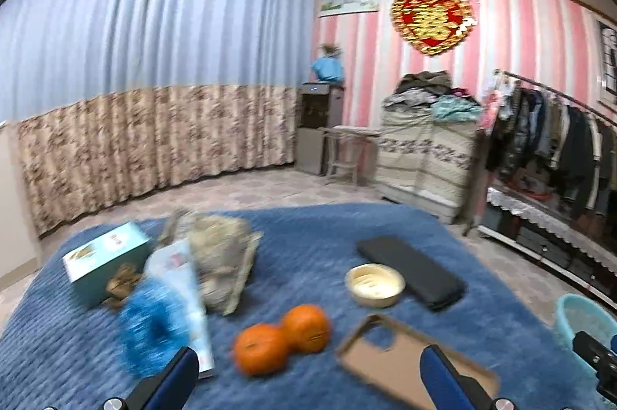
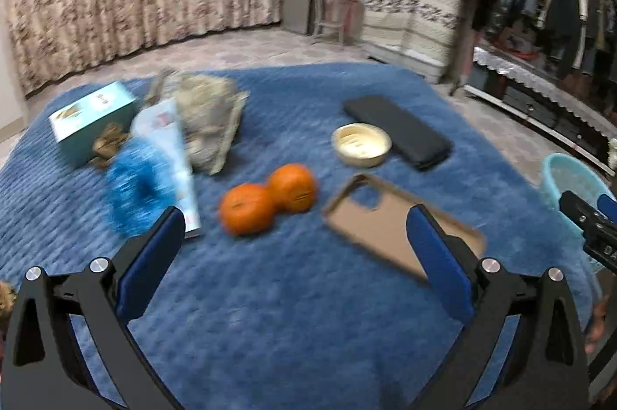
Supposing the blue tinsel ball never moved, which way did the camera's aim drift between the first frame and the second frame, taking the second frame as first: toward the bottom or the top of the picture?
the top
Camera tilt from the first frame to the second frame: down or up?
down
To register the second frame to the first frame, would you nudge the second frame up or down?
down
